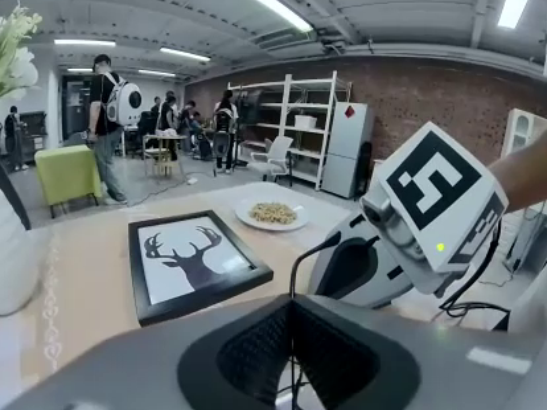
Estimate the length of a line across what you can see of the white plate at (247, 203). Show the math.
Actual span ≈ 15.2 cm
Edges: (235, 212), (307, 212)
Apparent span = 307 − 235 = 72 px
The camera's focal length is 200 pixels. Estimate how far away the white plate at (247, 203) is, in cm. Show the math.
Depth = focal length × actual span / apparent span = 200 × 15.2 / 72 = 42.2 cm
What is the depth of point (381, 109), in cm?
287.7
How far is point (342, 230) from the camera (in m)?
0.196
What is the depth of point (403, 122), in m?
2.693
